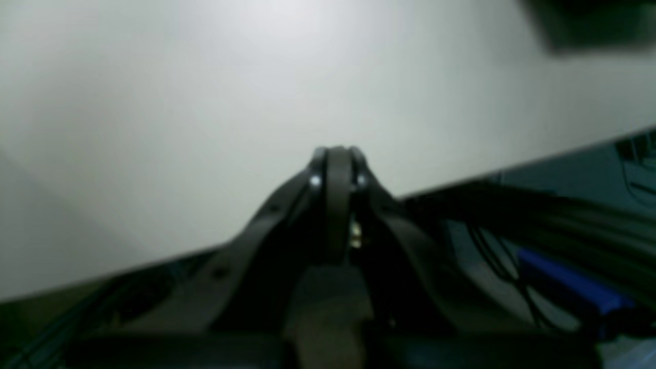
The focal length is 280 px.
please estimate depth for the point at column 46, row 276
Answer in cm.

18.6 cm

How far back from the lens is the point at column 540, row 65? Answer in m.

0.173 m

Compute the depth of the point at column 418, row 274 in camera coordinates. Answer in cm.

6.3 cm

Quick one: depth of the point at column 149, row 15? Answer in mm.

166 mm

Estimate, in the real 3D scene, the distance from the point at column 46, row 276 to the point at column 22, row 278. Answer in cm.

1.8 cm

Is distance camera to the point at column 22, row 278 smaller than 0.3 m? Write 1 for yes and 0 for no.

1

